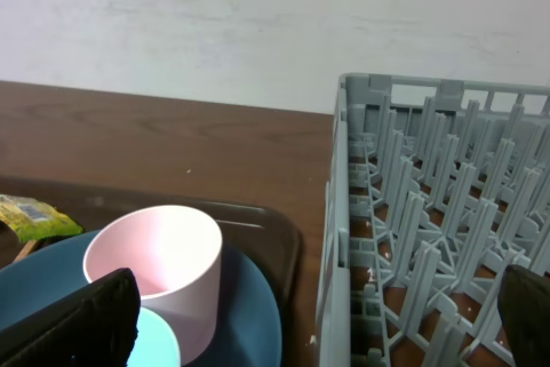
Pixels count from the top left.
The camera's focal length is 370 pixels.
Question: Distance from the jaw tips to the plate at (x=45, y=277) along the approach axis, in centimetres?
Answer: approx. 12.3 cm

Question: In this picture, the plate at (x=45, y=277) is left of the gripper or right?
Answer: left

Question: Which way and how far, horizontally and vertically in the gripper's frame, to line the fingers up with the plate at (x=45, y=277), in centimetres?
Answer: left 18.2 cm and down 10.5 cm

